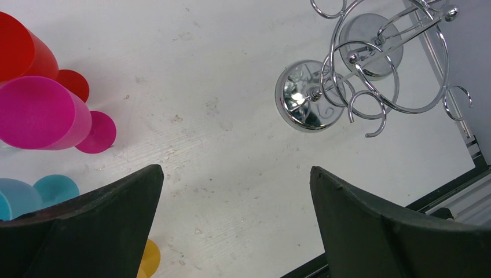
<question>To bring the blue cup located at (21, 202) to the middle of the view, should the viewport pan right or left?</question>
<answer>left</answer>
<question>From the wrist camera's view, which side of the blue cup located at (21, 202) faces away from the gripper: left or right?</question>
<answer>left</answer>
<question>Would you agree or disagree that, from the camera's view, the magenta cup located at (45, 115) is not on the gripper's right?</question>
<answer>agree</answer>
